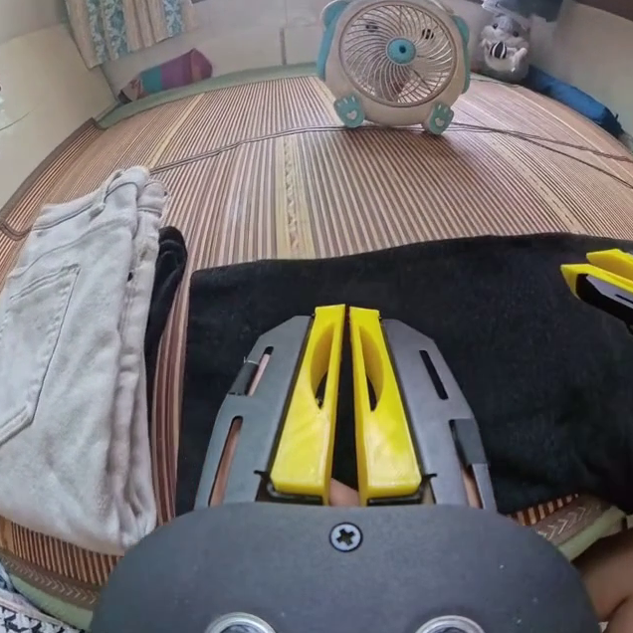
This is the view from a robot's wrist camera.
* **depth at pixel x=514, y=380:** 22.6 centimetres.
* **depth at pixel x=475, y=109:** 65.3 centimetres.
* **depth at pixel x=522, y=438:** 19.6 centimetres.
